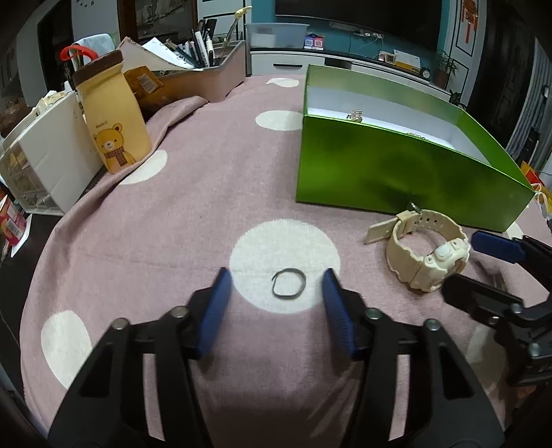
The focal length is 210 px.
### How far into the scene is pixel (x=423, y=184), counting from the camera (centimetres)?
Around 13.0cm.

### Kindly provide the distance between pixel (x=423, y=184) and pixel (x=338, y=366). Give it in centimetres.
About 13.7cm.

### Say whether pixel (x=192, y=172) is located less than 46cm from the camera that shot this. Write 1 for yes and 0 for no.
1

